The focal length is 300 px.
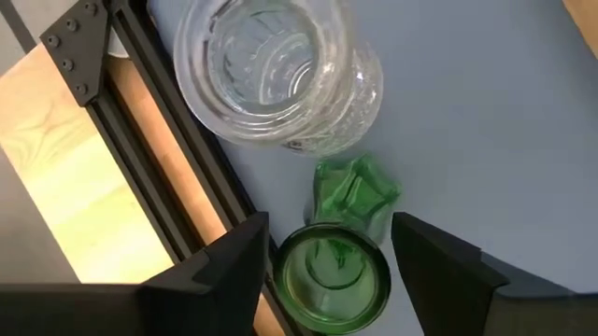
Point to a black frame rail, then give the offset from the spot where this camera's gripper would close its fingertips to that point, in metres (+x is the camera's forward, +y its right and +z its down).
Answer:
(197, 138), offset (0.108, -0.085, -0.042)

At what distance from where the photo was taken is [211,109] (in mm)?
93

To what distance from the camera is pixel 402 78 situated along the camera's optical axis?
19.7 centimetres

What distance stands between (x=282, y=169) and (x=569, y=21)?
196 millimetres

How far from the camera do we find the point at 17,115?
0.867ft

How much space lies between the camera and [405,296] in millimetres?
219

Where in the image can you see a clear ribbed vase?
(279, 76)

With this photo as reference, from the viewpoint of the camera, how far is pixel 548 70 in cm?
17.9

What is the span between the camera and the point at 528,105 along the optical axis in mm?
184

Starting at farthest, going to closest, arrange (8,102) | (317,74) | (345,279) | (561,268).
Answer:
(8,102) → (561,268) → (345,279) → (317,74)

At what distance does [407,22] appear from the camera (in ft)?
0.628

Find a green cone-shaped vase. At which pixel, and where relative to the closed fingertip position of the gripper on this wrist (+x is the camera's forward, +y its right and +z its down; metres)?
[334, 274], offset (-0.001, 0.001, 0.018)

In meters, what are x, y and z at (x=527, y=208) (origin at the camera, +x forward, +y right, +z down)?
(0.193, 0.145, 0.024)

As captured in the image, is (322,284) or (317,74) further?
(322,284)

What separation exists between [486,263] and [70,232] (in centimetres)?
32.5

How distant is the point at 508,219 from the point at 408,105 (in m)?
0.100

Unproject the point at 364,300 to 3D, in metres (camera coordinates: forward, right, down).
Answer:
(0.103, 0.021, 0.044)

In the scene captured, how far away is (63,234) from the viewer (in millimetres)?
275

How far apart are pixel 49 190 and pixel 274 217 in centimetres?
21.0

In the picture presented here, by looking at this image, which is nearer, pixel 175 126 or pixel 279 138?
pixel 279 138
